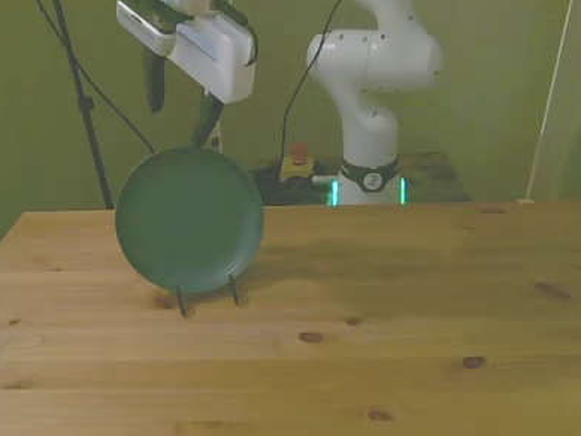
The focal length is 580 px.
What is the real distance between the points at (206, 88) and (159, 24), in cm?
9.2
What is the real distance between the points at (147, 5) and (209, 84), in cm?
12.4
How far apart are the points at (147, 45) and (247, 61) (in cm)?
17.0
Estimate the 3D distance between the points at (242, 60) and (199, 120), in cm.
11.3
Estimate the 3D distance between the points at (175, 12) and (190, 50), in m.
0.04
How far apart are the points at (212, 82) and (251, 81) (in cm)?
4.3
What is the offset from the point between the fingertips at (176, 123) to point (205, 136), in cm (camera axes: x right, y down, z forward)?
3.9, 2.1, -2.1
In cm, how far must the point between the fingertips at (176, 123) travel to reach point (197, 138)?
5.0
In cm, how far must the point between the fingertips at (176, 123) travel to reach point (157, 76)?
6.1
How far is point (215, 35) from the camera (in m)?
0.60
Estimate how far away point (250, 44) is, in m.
0.60
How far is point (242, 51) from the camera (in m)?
0.60
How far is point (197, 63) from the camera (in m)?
0.65
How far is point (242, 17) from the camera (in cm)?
59.0
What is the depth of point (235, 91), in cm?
63.0
